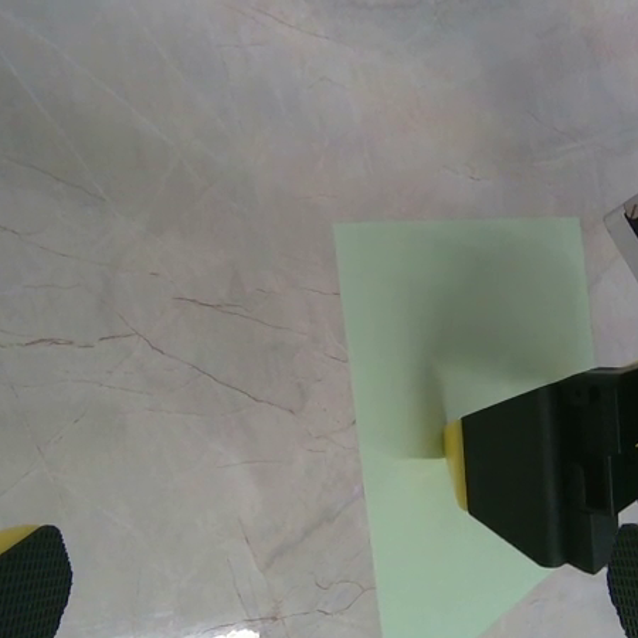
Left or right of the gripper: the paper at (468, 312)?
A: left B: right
B

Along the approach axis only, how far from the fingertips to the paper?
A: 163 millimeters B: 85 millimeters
A

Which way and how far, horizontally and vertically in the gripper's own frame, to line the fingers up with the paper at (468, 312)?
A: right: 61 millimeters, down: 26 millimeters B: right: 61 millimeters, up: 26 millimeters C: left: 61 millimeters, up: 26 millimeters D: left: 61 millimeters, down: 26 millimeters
A

